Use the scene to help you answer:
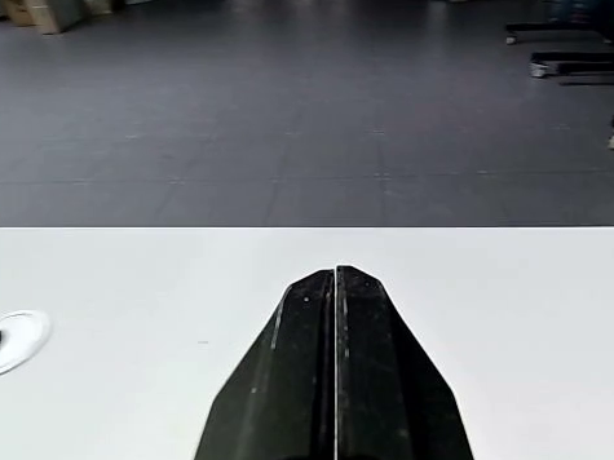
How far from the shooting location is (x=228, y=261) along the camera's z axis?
328 millimetres

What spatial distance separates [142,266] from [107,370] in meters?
0.099

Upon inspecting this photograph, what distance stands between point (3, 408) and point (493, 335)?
30.7cm

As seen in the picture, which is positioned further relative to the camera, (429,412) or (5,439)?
(5,439)

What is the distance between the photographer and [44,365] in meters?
0.265

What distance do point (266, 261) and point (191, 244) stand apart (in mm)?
75

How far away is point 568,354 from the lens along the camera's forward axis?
0.226 m

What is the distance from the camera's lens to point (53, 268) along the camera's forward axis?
0.346 meters

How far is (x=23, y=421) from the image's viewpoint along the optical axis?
233mm

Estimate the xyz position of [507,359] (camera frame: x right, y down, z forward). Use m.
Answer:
(0.122, 0.079, 0.228)

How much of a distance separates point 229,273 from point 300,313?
0.250 meters

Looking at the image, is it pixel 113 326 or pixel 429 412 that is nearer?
pixel 429 412

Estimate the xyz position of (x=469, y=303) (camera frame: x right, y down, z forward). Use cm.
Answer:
(11.3, 5.1, 26.5)

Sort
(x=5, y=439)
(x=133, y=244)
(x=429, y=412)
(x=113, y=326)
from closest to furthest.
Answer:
1. (x=429, y=412)
2. (x=5, y=439)
3. (x=113, y=326)
4. (x=133, y=244)

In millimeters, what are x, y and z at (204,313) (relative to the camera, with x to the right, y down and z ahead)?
(-74, 61, 285)

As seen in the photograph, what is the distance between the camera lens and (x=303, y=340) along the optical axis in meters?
0.069

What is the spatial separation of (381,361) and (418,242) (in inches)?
10.64

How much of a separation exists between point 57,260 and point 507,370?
1.194ft

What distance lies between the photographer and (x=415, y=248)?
1.033 ft

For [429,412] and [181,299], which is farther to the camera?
[181,299]

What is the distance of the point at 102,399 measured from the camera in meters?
0.239

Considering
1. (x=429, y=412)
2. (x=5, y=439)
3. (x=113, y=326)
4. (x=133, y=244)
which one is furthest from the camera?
(x=133, y=244)

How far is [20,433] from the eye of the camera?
228mm
